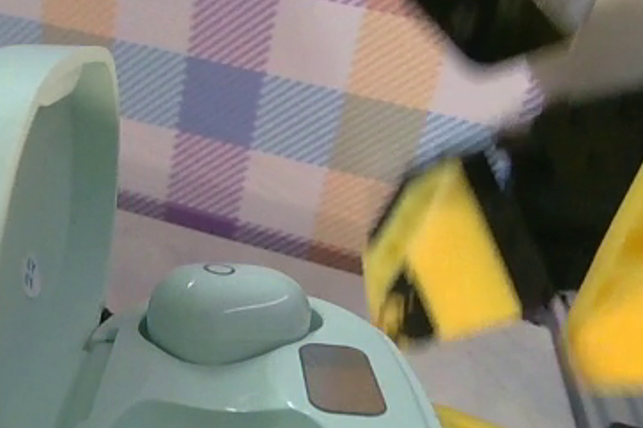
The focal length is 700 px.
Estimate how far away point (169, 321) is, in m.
0.080
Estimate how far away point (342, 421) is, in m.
0.068
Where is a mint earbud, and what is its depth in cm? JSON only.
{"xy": [227, 313], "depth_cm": 8.0}
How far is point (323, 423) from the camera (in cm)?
6.7
